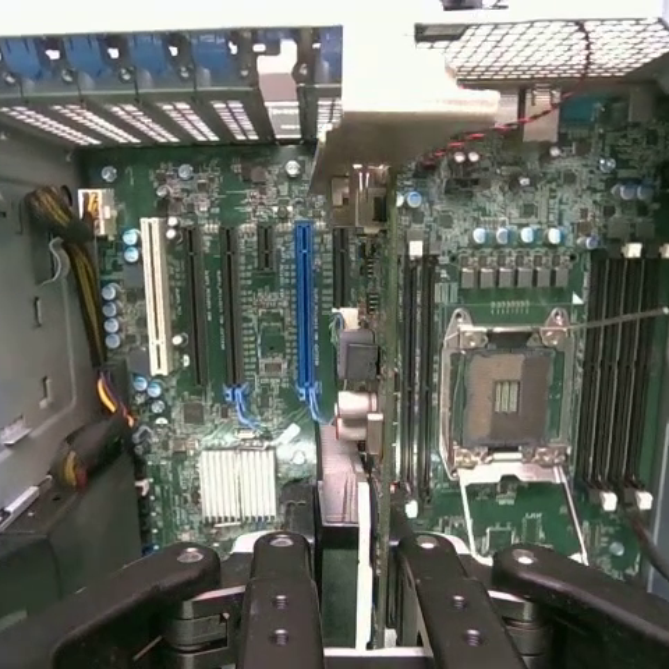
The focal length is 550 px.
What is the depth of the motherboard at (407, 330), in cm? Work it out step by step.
Real size: about 31.7 cm
Edge pixels: (104, 319), (664, 340)
Apparent size = sqrt((664 - 104)^2 + (340 - 319)^2) = 560 px
Depth = focal length * real size / apparent size = 550 * 31.7 / 560 = 31.1 cm
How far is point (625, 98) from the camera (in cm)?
27.6
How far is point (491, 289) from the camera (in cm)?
30.8
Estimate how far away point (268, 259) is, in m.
0.298
